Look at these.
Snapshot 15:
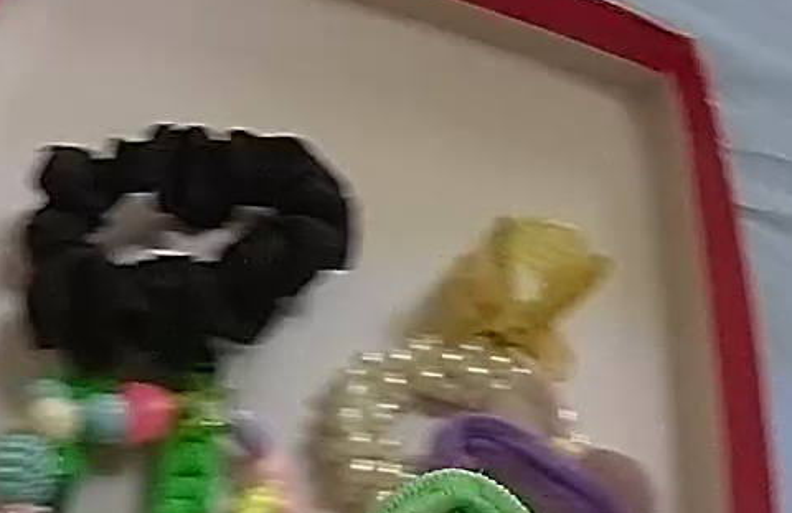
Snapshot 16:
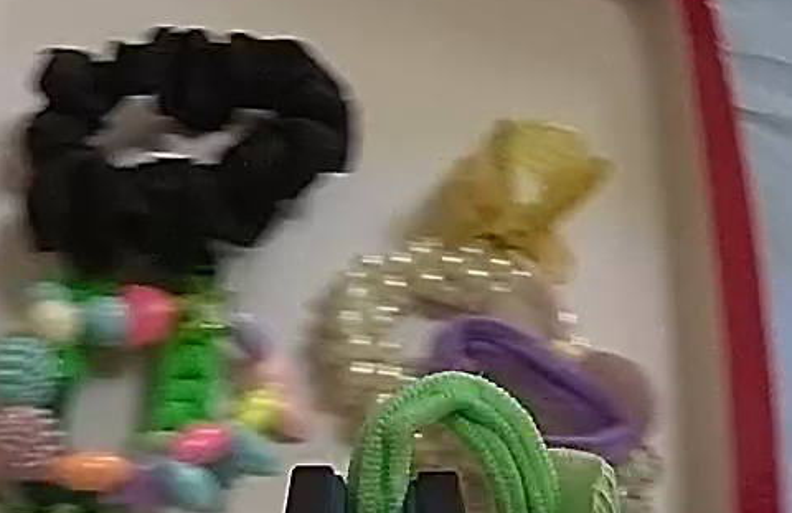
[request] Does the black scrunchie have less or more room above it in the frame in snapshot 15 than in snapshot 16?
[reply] more
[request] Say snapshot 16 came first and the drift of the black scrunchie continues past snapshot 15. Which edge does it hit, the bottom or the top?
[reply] the bottom
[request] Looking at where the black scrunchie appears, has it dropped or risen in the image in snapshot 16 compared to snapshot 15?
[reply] risen
